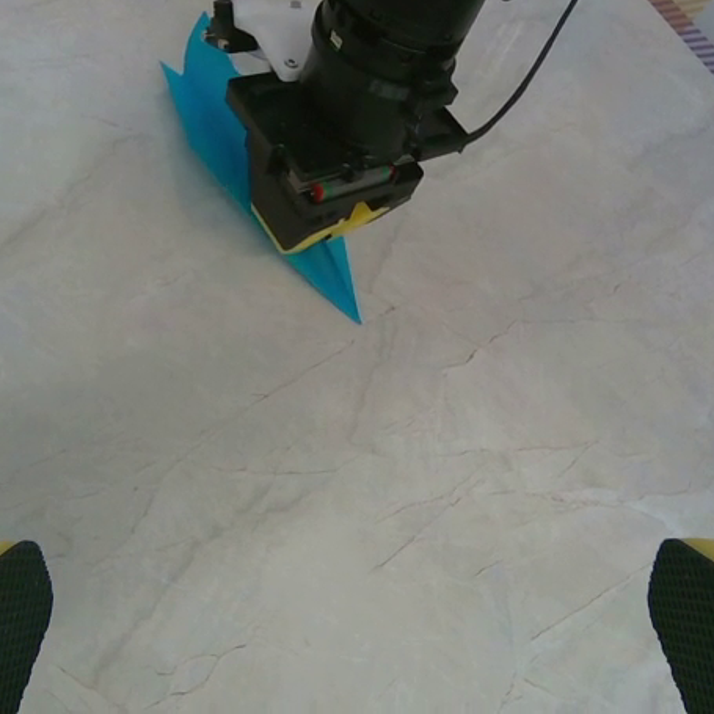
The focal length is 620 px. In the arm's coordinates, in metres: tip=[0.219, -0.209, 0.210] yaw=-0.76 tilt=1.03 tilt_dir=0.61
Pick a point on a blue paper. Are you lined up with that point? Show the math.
Blue paper: at (217, 137)
Spot straight below the gripper: (199, 661)
Offset right in the image ~ -0.024 m (measured in the arm's xy plane; from this camera angle, the point appears right of the landing spot)
Offset up in the image ~ 0.272 m
Image right, in the arm's axes = (cos(yaw), sin(yaw)) = (cos(-0.76), sin(-0.76)) = (0.725, -0.689)
Image up, in the arm's axes = (-sin(yaw), cos(yaw)) = (0.689, 0.725)
Move = offset right * image right + offset up * image up = -0.024 * (0.725, -0.689) + 0.272 * (0.689, 0.725) = (0.170, 0.214) m
Target = tip + move = (0.219, -0.209) + (0.170, 0.214) = (0.389, 0.005) m
Length of the move = sqrt(0.170**2 + 0.214**2) = 0.273 m
Lined up (within 0.02 m)? 0.273 >= 0.02, so no
